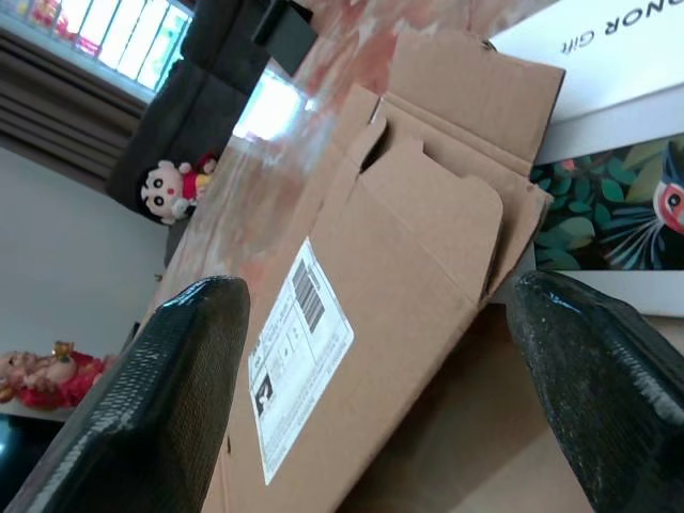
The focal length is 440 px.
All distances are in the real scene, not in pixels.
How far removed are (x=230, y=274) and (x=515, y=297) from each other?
414 mm

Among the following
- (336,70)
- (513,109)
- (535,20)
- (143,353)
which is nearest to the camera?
(143,353)

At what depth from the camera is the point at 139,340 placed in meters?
0.068

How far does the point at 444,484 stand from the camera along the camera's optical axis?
15.2 centimetres

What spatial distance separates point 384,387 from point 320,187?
14.5 centimetres

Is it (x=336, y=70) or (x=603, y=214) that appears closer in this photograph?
(x=603, y=214)

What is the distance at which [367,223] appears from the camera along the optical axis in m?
0.191

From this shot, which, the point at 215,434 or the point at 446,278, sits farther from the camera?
the point at 446,278

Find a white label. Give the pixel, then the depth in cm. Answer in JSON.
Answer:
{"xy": [294, 358], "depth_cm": 21.8}

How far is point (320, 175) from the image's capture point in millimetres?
266

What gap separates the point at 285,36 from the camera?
57.4cm

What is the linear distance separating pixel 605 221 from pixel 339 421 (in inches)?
4.45

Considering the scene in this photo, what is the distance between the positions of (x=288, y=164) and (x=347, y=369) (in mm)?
322

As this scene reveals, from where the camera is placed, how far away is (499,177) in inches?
5.29

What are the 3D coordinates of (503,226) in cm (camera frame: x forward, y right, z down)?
(12.6, 4.6, -0.9)

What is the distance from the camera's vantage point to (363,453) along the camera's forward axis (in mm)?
146

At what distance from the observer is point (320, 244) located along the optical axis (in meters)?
0.233

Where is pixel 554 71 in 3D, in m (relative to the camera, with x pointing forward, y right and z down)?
(0.127, 0.062, -0.055)
